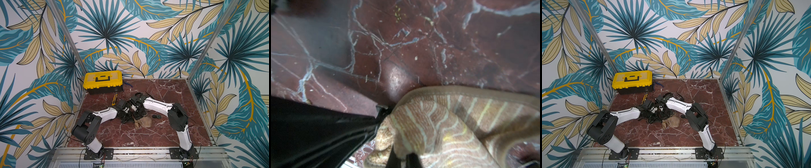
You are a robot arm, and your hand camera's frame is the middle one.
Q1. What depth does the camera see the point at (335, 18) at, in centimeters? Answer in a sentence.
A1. In camera coordinates, the point at (335, 18) has a depth of 8.3 cm.

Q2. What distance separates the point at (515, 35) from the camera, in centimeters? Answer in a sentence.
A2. The camera sees the point at (515, 35) at a depth of 6.9 cm.

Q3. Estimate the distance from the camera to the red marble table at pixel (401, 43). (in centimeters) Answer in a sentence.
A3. The camera sees the red marble table at pixel (401, 43) at a depth of 8.3 cm.

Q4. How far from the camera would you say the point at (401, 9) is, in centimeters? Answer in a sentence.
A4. Looking through the camera, the point at (401, 9) is about 7.2 cm away.

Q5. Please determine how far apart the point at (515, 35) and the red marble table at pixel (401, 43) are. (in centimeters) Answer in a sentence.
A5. The Euclidean distance from the point at (515, 35) to the red marble table at pixel (401, 43) measures 8.1 cm.

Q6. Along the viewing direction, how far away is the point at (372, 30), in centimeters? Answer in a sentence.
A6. From the viewpoint of this photo, the point at (372, 30) is 8.2 cm away.

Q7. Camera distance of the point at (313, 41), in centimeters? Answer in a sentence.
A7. The camera sees the point at (313, 41) at a depth of 9.6 cm.

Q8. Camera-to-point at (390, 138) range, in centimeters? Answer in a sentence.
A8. The camera's distance to the point at (390, 138) comes out to 8.4 cm.

